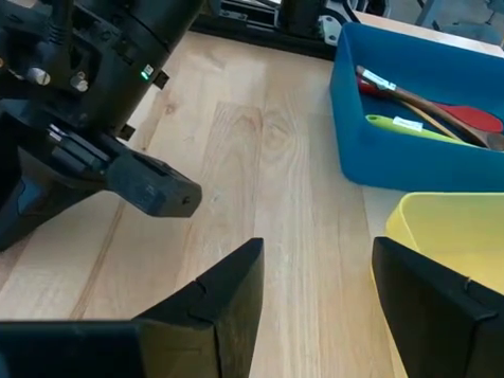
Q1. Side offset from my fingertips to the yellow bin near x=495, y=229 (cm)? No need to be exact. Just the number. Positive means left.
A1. -16

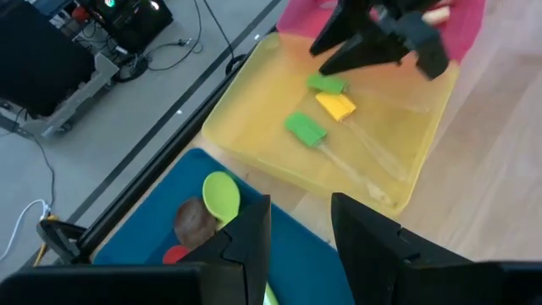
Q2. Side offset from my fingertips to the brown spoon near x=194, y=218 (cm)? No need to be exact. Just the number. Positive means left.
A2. +11

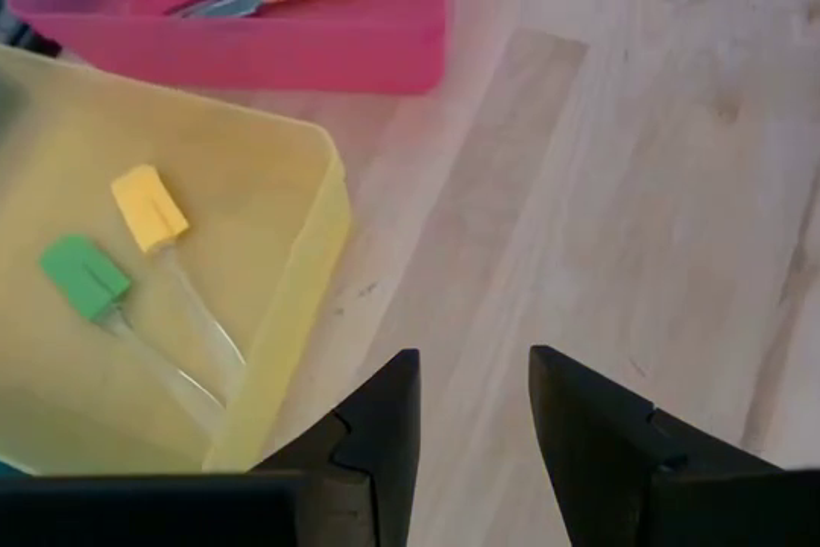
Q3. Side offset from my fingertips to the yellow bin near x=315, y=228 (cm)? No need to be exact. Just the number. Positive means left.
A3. +7

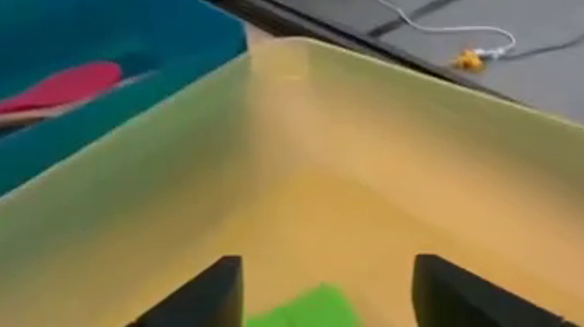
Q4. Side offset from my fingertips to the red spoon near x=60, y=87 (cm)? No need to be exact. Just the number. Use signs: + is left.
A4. +15

